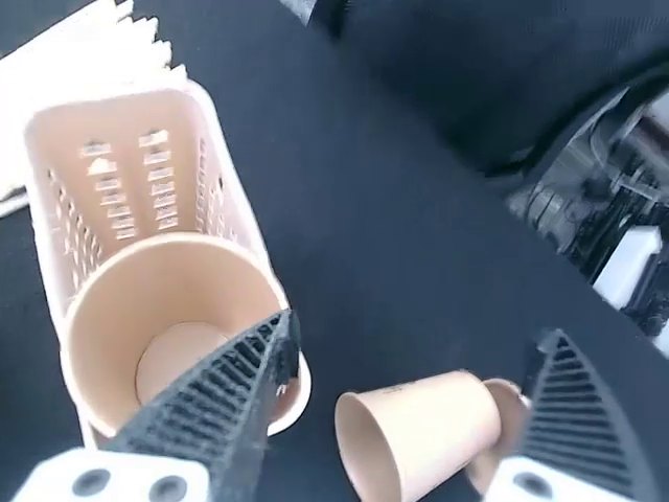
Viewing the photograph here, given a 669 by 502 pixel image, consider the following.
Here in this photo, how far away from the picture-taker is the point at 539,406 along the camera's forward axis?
0.299ft

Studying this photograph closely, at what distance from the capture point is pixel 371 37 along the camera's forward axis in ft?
1.821

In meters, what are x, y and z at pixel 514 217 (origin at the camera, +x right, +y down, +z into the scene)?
(0.161, -0.024, 0.413)

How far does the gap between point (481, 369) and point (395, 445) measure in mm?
127

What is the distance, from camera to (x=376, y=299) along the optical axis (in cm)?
35.5

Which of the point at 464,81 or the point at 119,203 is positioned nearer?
the point at 119,203

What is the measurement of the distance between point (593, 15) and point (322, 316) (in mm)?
406

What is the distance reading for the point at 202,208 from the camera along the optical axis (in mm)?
272

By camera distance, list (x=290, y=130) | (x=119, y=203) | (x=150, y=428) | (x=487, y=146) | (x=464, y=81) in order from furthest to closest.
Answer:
1. (x=487, y=146)
2. (x=464, y=81)
3. (x=290, y=130)
4. (x=119, y=203)
5. (x=150, y=428)

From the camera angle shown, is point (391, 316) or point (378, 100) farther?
point (378, 100)

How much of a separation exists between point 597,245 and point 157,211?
3.965ft

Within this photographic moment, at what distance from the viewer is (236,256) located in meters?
0.187

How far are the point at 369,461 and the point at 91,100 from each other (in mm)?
264

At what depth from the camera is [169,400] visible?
94 millimetres

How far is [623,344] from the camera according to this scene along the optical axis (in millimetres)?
390

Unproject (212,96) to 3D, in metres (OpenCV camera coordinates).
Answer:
(-0.093, -0.118, 0.381)

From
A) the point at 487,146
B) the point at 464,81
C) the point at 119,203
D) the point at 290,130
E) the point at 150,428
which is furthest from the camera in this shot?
the point at 487,146

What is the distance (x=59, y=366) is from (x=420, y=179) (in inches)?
11.63

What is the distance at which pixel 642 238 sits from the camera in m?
1.125

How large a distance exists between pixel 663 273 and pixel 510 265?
2.936ft

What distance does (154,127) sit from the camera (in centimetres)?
22.2

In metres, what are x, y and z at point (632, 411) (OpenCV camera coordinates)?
(0.238, 0.131, 0.372)

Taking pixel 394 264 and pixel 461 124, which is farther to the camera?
pixel 461 124
